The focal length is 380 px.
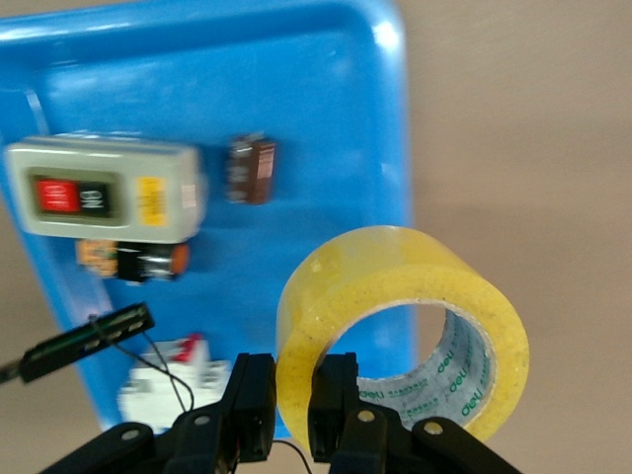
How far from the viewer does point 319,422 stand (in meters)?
0.110

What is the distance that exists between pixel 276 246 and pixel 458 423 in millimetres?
183

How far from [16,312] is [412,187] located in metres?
0.334

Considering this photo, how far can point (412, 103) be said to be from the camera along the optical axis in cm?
25.6

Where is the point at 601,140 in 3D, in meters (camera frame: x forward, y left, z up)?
(0.268, -0.200, 0.071)

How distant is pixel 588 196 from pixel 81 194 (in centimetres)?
34.4

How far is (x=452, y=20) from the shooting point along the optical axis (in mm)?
238

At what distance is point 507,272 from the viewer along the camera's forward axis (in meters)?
0.305

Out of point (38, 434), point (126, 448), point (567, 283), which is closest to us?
point (126, 448)

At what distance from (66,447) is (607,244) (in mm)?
518

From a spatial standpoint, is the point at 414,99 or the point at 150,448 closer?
the point at 150,448

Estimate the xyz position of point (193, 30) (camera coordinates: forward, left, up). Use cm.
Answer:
(22.4, 7.4, 12.5)

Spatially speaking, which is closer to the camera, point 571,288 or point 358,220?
point 358,220

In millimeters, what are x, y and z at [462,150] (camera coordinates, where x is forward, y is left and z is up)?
(269, -101, 64)

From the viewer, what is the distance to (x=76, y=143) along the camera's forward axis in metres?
0.222

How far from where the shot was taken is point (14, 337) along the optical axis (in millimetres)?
322

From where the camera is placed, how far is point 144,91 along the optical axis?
0.823 ft

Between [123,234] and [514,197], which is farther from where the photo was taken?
[514,197]

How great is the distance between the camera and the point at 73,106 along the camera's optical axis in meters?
0.254

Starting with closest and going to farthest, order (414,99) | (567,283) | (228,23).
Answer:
(228,23) < (414,99) < (567,283)

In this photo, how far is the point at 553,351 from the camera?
336 mm

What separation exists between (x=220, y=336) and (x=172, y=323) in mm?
41

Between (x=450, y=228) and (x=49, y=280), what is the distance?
293mm
